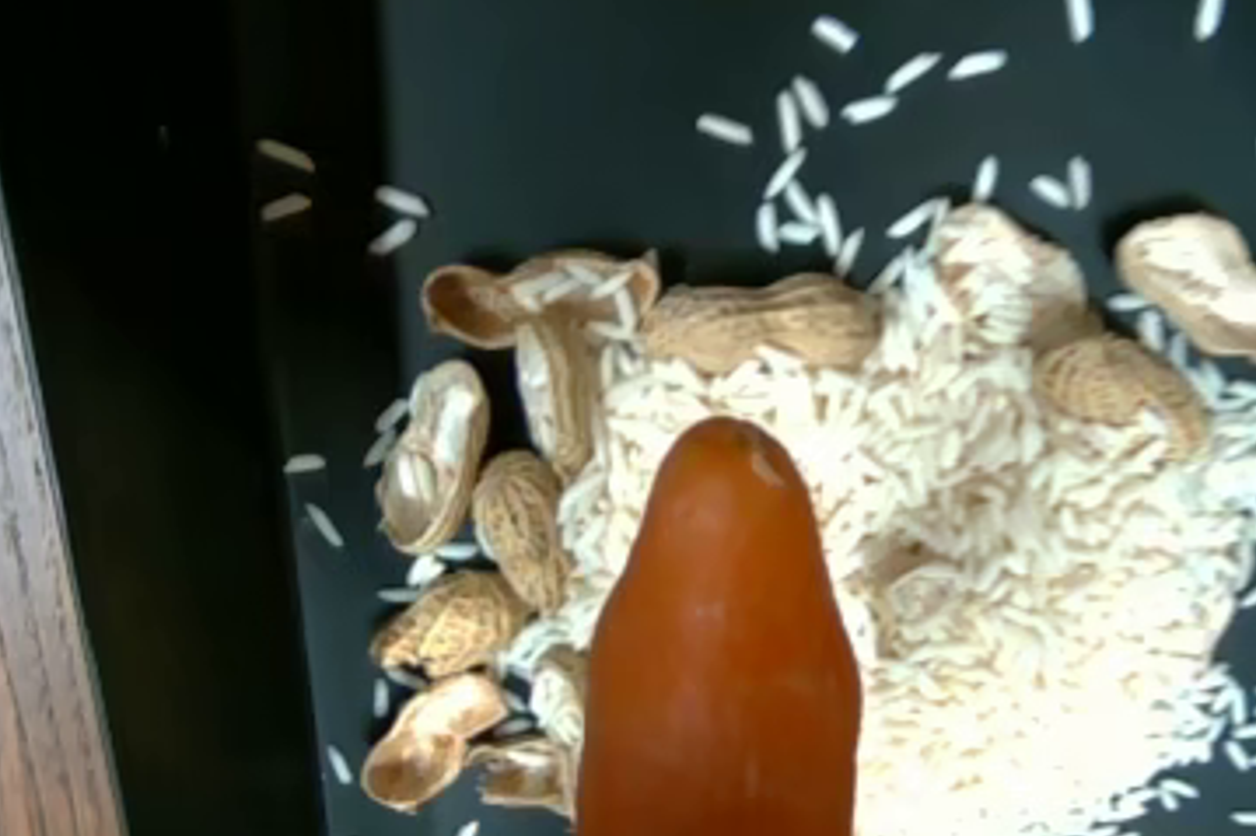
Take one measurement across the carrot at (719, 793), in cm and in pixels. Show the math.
Real span ~ 1.9 cm
Edges: (578, 786), (851, 801)
Apparent span = sqrt((851 - 578)**2 + (801 - 786)**2) = 273 px
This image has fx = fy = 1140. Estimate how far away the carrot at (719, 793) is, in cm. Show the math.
Depth = focal length * real span / apparent span = 1140 * 1.9 / 273 = 7.9 cm
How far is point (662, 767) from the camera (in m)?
0.076
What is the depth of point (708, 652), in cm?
7.3
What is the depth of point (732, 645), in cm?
7.3
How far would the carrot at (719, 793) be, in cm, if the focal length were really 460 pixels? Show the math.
Depth = focal length * real span / apparent span = 460 * 1.9 / 273 = 3.2 cm
